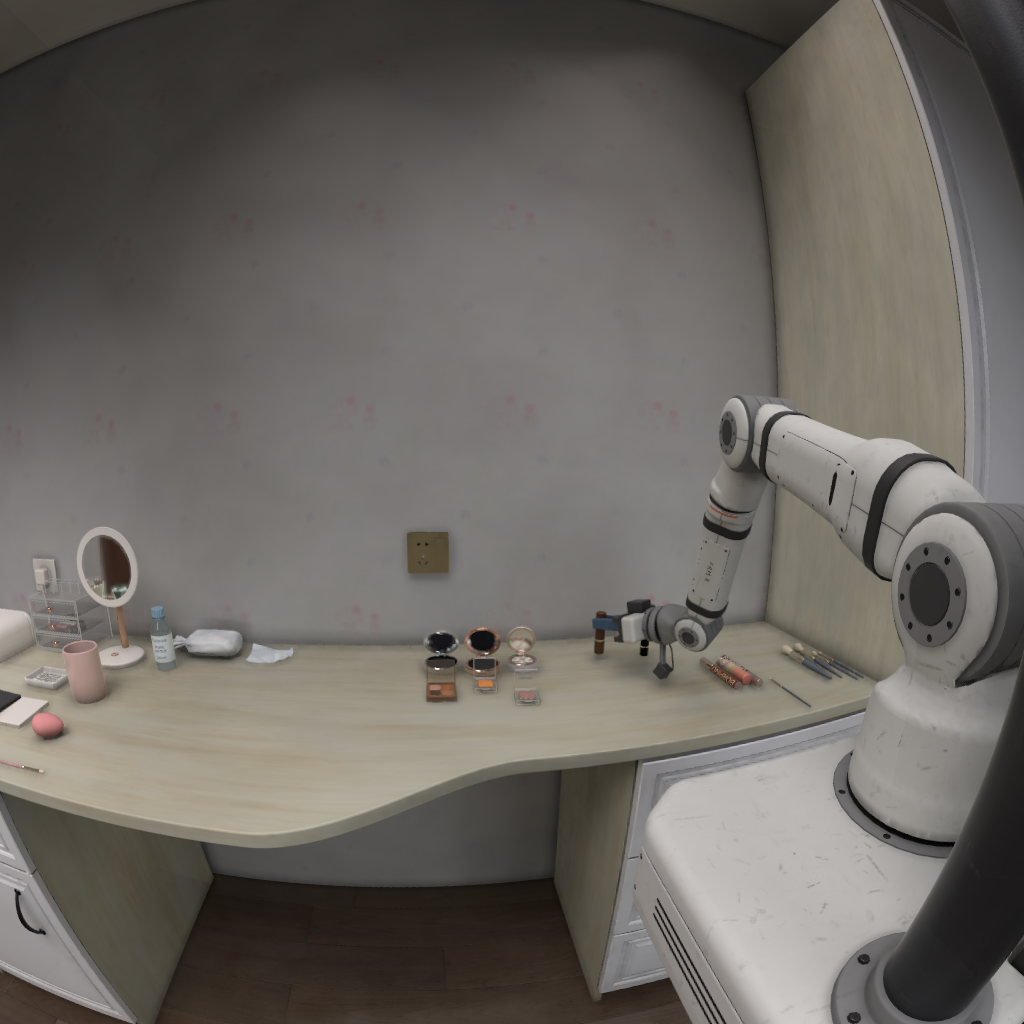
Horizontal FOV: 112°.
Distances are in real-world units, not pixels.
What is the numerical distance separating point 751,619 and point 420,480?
0.881m

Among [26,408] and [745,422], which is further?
[26,408]

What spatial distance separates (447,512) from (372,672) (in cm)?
36.0

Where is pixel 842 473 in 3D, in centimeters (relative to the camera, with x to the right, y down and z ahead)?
(27.6, -3.2, 37.9)

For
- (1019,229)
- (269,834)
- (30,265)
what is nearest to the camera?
(269,834)

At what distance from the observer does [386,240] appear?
3.265 feet

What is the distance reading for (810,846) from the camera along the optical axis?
0.814ft

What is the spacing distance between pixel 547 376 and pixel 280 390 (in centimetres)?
56.3

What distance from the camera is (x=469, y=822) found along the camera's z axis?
1.182 m

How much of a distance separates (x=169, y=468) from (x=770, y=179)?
63.48 inches

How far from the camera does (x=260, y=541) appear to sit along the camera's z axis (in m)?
1.032

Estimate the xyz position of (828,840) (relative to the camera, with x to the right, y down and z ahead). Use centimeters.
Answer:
(20.4, 21.2, 24.9)

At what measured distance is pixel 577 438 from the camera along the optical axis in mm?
1105

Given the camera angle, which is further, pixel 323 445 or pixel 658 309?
pixel 658 309

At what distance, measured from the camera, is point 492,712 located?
2.657ft

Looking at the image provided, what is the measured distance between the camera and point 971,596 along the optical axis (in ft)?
0.704

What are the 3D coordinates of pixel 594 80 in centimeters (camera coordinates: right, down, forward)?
(20.9, -109.1, 100.4)

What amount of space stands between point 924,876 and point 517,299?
1.115 metres

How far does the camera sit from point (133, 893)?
0.696 meters

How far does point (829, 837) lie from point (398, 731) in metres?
0.627

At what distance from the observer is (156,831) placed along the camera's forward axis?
17.63 inches

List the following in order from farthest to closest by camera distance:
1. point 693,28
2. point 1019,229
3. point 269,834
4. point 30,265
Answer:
point 693,28 → point 30,265 → point 1019,229 → point 269,834

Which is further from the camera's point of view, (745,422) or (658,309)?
(658,309)
